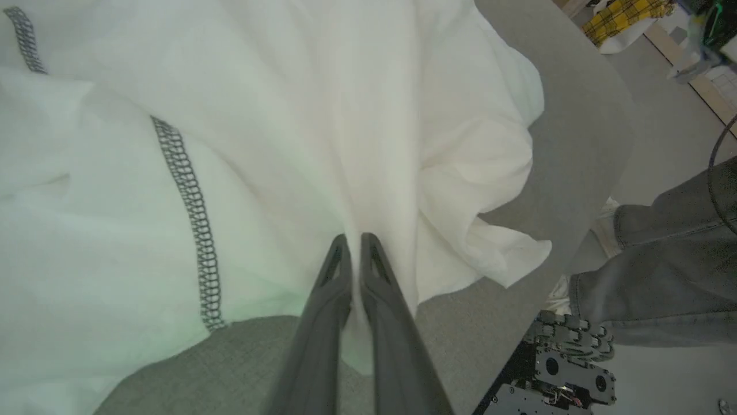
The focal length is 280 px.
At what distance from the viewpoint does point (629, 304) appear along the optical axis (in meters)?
0.553

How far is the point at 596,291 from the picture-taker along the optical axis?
23.61 inches

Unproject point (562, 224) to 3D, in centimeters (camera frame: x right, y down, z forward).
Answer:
(17.3, 2.0, 24.6)

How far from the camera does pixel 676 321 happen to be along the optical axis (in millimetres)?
488

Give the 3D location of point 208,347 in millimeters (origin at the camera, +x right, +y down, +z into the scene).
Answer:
(-70, 65, 125)

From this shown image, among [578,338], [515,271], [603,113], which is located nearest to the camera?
[515,271]

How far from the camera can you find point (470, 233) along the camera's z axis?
15.9cm

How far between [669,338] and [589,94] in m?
0.521

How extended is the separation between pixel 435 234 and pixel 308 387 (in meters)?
0.126

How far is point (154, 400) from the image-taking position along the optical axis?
0.114 meters

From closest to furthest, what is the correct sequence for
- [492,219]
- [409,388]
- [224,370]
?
1. [409,388]
2. [224,370]
3. [492,219]

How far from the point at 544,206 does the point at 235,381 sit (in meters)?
0.254

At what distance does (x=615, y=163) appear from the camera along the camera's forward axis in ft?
1.012

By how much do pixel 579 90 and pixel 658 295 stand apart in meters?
0.482

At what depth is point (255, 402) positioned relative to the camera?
0.127m

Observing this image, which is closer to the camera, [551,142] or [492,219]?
[492,219]

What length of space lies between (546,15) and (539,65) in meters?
0.137

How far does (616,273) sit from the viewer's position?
0.589 m

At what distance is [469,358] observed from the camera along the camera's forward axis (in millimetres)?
178

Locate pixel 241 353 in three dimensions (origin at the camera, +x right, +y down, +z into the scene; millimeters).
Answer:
(-57, 70, 130)

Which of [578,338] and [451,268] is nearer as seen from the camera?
[451,268]

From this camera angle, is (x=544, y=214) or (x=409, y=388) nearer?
(x=409, y=388)

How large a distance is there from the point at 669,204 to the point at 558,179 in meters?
0.737
